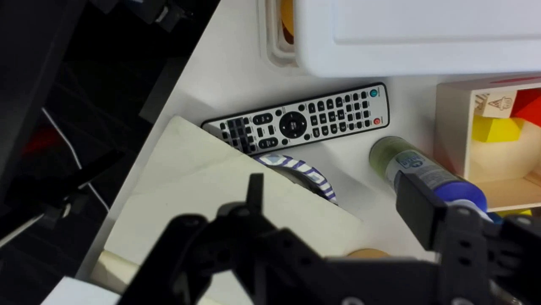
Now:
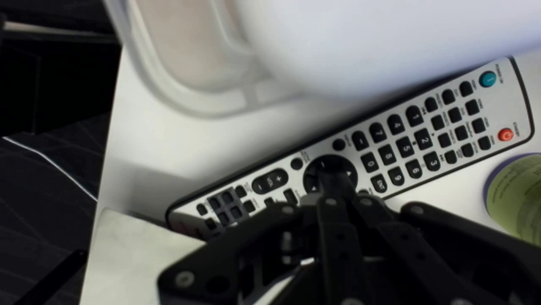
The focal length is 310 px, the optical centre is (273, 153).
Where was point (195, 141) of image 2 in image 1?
[227, 89]
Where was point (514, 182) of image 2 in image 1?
[380, 146]
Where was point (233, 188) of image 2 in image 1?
[242, 118]
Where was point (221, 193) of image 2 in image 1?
[235, 119]
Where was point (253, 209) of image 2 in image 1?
[250, 132]
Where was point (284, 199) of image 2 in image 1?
[267, 130]
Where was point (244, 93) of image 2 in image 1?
[260, 70]
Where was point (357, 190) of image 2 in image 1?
[304, 133]
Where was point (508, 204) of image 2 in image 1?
[376, 156]
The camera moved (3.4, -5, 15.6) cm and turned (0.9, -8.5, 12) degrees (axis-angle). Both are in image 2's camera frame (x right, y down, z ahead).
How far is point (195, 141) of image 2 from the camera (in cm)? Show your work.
Match in image 1: (227, 89)
Lens distortion: small
Corrected for the turn = (227, 89) rotated by (-0.9, 8.5, -12) degrees = (262, 101)
Parallax in x = 262 - 195 = 67 px
Pixels from centre = 262 - 273 = -11 px
Depth = (focal length * move right - pixels from centre * move ahead) / parallax = (310 * 3.4 - (-11) * 15.6) / 67 = (1054 - (-171.6)) / 67 = 1225.6 / 67 = 18.3 cm
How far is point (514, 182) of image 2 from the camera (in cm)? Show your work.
Match in image 1: (380, 146)
Lens distortion: small
Corrected for the turn = (380, 146) rotated by (-0.9, 8.5, -12) degrees = (431, 122)
Parallax in x = 431 - 514 = -83 px
Pixels from centre = 431 - 273 = 158 px
Depth = (focal length * move right - pixels from centre * move ahead) / parallax = (310 * 3.4 - 158 * 15.6) / (-83) = (1054 - 2464.8) / (-83) = -1410.8 / (-83) = 17.0 cm
